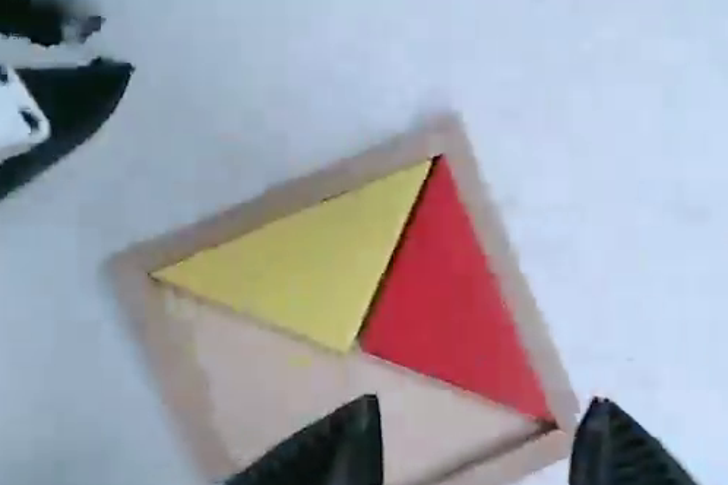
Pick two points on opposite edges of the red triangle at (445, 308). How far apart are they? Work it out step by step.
Physical size ≈ 5.1 cm
Opposite edges: (361, 345), (500, 285)
Size in pixels = √((500 − 361)² + (345 − 285)²) = 151 px
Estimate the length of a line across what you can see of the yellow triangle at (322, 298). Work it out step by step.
Physical size ≈ 4.9 cm
Opposite edges: (289, 215), (344, 352)
Size in pixels = √((344 − 289)² + (352 − 215)²) = 148 px
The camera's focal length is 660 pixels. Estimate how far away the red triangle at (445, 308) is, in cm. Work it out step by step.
Depth = focal length × physical size / size in pixels = 660 × 5.1 / 151 = 22.3 cm
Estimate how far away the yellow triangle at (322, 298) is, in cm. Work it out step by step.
Depth = focal length × physical size / size in pixels = 660 × 4.9 / 148 = 21.9 cm
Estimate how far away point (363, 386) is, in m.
0.221
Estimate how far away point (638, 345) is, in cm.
22.7
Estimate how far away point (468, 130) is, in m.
0.223
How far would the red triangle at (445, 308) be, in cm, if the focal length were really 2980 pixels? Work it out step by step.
Depth = focal length × physical size / size in pixels = 2980 × 5.1 / 151 = 100.6 cm
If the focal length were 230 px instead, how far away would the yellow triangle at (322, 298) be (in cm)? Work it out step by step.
Depth = focal length × physical size / size in pixels = 230 × 4.9 / 148 = 7.6 cm
